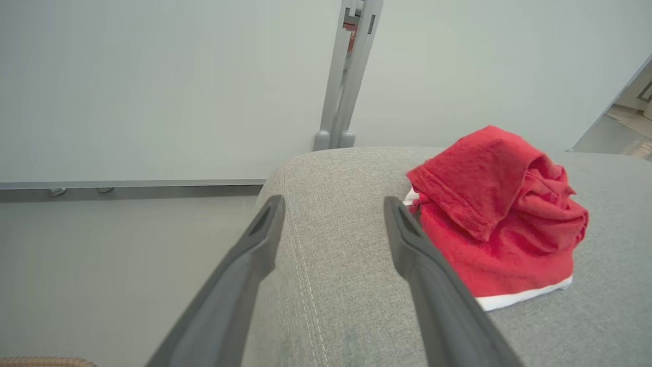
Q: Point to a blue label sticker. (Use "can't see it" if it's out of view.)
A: can't see it
Q: Give the pixel coordinates of the seat. (Use "can't see it" if it's out of view.)
A: (331, 286)
